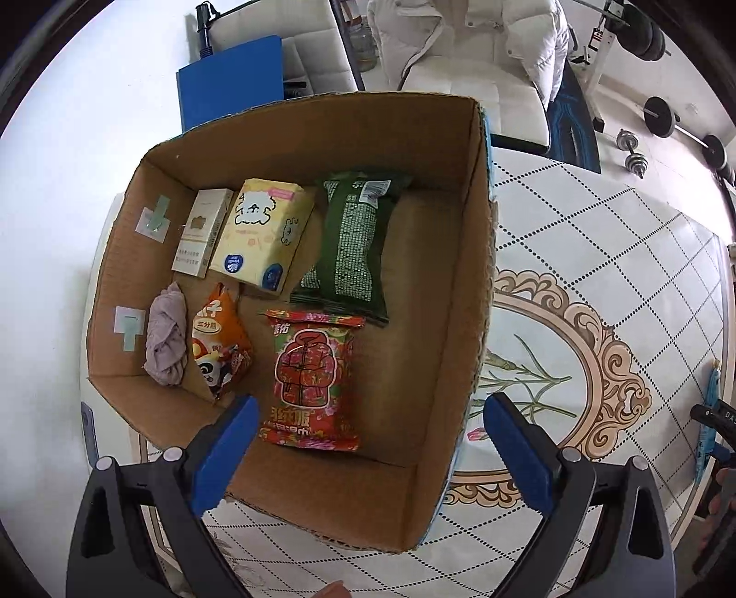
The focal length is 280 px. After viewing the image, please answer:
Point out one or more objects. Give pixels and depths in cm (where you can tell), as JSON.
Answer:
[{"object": "cardboard box", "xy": [465, 258]}, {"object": "orange snack bag", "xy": [221, 343], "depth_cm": 20.8}, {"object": "yellow tissue pack", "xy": [265, 235], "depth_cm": 20.8}, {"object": "coat", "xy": [531, 34]}, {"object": "blue board", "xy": [230, 83]}, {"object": "white carton", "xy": [203, 232], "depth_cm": 25.6}]

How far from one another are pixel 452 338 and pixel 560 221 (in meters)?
0.163

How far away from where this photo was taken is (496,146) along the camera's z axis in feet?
1.867

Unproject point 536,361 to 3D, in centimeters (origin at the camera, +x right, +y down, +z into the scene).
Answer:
(13.4, 4.0, 19.7)

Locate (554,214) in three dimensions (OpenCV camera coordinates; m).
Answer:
(0.170, -0.090, 0.208)

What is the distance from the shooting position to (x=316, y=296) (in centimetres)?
21.0

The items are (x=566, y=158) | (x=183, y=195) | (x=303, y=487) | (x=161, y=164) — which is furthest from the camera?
(x=566, y=158)

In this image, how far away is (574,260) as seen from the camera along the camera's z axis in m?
0.200

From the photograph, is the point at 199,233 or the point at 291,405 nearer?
the point at 291,405

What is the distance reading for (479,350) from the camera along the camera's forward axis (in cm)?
10.4

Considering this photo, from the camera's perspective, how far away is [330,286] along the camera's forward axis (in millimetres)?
198

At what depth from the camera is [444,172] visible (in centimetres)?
19.6

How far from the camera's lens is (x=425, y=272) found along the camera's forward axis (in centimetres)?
21.6

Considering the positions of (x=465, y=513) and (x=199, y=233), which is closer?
(x=465, y=513)

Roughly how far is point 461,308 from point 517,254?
10.3cm

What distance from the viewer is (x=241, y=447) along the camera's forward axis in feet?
0.289

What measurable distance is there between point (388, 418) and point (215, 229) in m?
0.255

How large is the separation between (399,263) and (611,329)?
0.205 meters
